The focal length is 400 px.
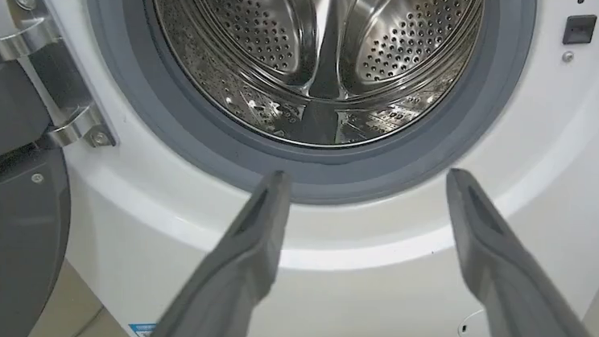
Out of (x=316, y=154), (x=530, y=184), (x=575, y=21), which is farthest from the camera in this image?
(x=316, y=154)

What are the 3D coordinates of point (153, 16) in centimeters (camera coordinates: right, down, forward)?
(-12.9, -13.6, 37.6)

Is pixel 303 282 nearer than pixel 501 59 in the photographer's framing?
No

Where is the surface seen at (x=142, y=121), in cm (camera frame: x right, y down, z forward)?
(-13.8, -4.2, 38.3)

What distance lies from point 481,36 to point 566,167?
14.4 centimetres

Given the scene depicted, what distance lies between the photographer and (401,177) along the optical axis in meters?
0.38

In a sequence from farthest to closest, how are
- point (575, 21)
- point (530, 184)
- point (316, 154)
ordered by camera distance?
1. point (316, 154)
2. point (530, 184)
3. point (575, 21)

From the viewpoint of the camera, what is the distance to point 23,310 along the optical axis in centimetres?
38.3

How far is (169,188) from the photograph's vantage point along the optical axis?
429 millimetres

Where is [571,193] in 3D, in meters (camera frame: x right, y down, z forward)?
(0.259, 0.025, 0.339)

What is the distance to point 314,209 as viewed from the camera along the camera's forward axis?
1.387 feet

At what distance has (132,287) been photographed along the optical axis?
50.9 cm

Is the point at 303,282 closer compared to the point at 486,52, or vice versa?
the point at 486,52

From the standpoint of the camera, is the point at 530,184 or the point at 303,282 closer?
the point at 530,184

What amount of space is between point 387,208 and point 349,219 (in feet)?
0.14

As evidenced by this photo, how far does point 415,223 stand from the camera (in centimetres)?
41.8

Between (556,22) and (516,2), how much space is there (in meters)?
0.04

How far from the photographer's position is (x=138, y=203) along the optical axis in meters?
0.43

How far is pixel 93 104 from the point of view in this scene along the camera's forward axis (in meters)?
0.37

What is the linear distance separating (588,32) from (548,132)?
0.09 meters

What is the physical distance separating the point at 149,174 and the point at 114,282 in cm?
16.8

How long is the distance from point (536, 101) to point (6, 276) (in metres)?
0.47

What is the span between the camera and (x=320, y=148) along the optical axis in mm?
466
